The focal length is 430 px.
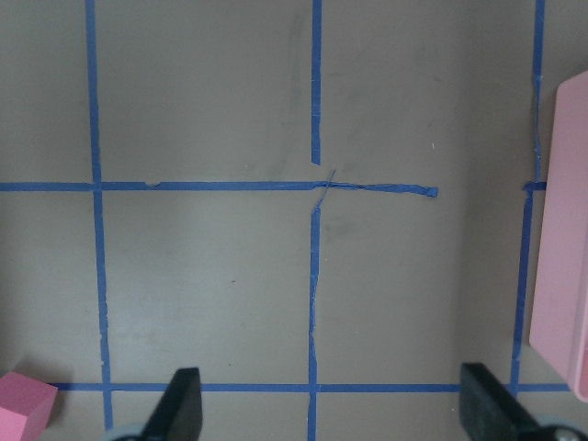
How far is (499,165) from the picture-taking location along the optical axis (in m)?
0.468

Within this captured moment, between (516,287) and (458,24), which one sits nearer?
(458,24)

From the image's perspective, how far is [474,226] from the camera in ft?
1.564

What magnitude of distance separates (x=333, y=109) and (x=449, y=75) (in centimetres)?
12.9

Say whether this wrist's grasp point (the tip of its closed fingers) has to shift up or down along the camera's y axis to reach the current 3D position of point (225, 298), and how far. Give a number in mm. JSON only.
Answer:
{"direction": "down", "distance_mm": 29}

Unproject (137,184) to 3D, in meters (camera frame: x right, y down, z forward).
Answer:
(-0.175, -0.042, 0.472)

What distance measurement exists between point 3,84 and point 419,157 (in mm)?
460

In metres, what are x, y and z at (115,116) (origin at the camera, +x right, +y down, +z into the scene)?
(-0.196, -0.115, 0.463)

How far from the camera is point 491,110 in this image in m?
0.461

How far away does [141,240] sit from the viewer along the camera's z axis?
480mm

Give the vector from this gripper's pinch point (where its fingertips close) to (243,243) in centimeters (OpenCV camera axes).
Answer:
(-7.1, -3.4, 31.9)

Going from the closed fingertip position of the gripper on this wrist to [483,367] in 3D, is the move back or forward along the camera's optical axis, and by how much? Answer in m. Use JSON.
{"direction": "back", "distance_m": 0.020}

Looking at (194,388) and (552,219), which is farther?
(552,219)

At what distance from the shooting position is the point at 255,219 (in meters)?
0.477

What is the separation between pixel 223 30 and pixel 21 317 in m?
0.397

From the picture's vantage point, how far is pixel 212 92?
0.460 m

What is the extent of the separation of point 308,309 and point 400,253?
122mm

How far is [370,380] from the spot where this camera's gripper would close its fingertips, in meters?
0.370

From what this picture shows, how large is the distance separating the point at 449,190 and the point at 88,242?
0.408 m

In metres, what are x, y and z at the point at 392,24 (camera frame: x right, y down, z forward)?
(0.103, -0.210, 0.451)

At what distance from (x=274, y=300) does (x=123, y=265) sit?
17.6 centimetres

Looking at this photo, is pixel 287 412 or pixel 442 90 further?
pixel 287 412

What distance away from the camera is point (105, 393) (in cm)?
50.2

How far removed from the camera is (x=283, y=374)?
0.498 m

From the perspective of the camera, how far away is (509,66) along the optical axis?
455mm
